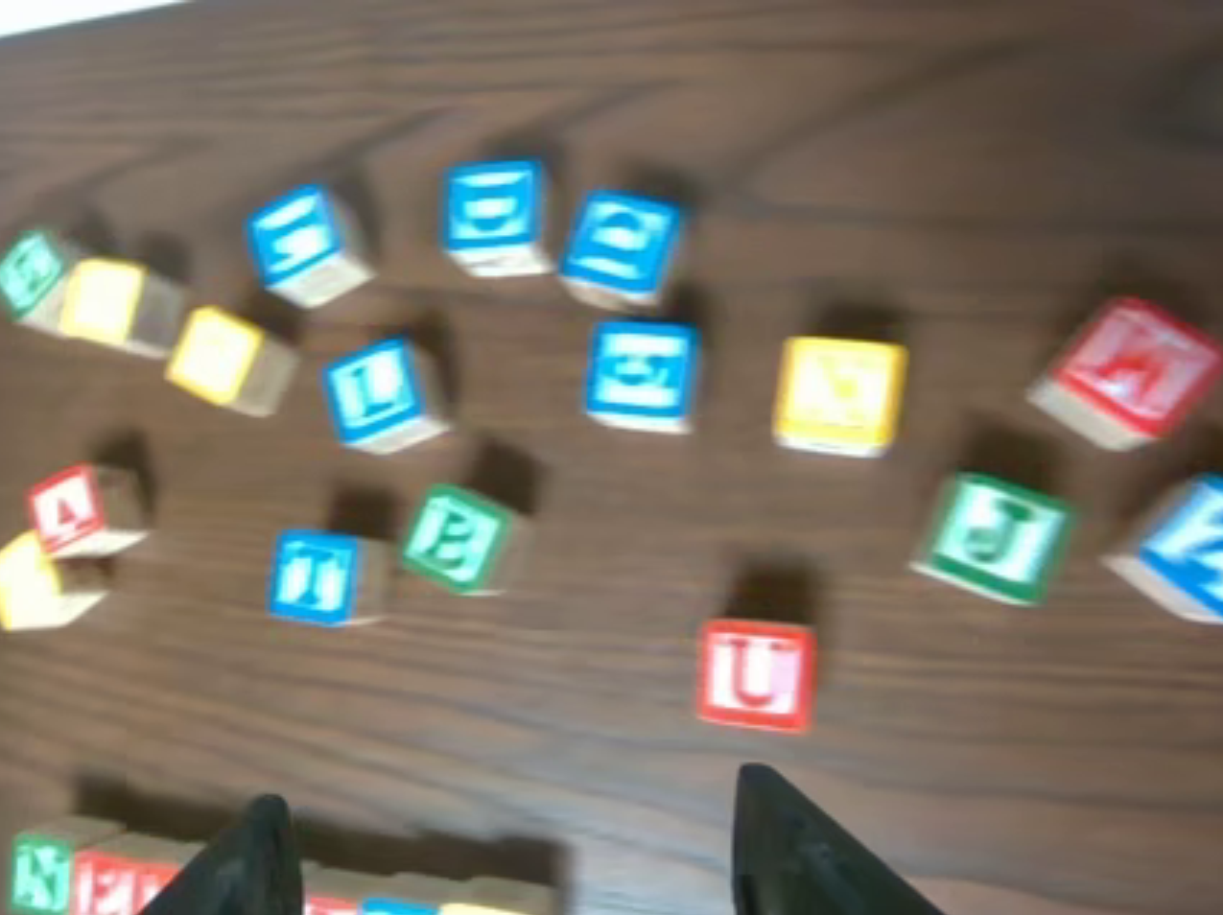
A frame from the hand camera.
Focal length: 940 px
[INFO] object width the yellow block at (844, 375): 33 mm
